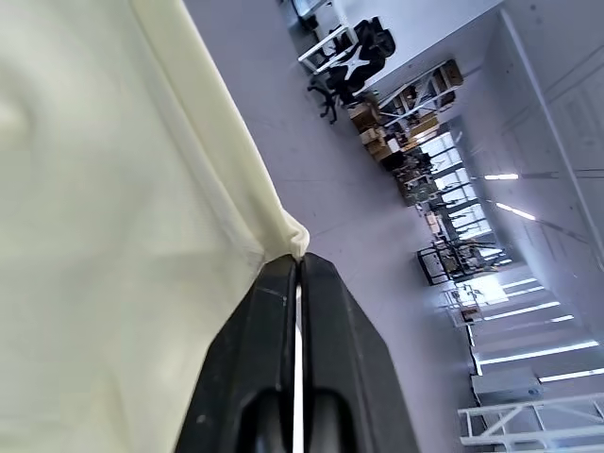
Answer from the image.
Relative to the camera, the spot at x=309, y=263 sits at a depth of 8 centimetres.
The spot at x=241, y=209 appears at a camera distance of 9 centimetres.
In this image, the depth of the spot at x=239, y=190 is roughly 9 centimetres.
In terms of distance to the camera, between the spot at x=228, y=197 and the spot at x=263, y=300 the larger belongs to the spot at x=228, y=197.
